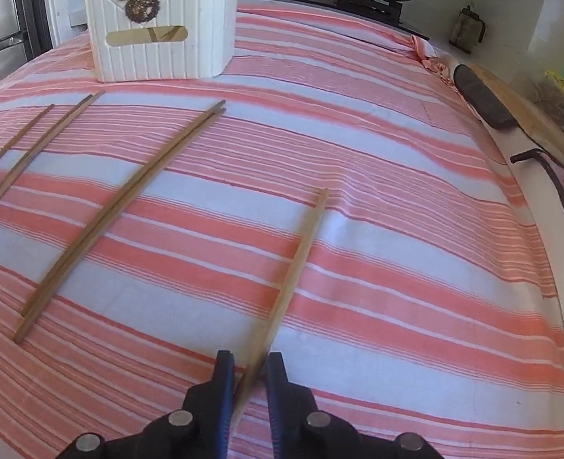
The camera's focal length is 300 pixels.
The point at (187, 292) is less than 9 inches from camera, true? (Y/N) Y.
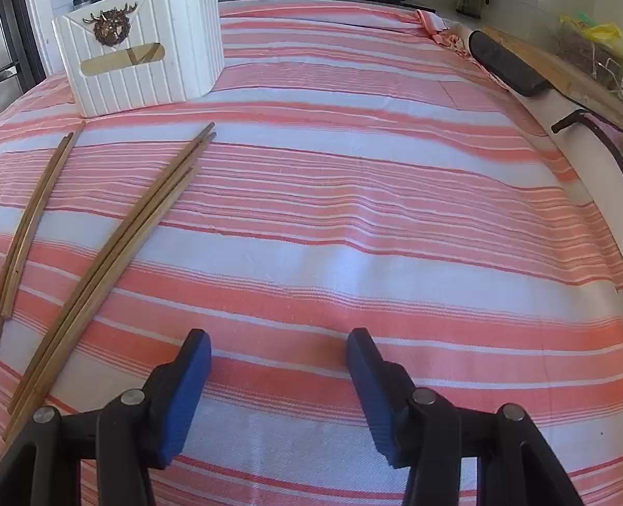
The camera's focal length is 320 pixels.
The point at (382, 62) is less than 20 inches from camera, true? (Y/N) Y.
